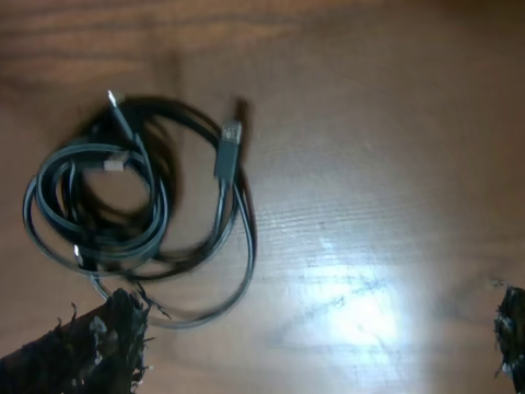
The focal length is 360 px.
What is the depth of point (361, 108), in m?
0.226
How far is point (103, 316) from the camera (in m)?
0.081
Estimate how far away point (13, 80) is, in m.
0.243
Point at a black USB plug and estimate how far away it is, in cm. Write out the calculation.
Position in the image: (232, 129)
Endpoints: (224, 181), (232, 120)
Apparent size = √((232 − 224)² + (181 − 120)²) = 62 px
Actual size ≈ 3.9 cm
Distance from the camera = focal length × actual size ÷ apparent size = 360 × 3.9 ÷ 62 = 22.6 cm
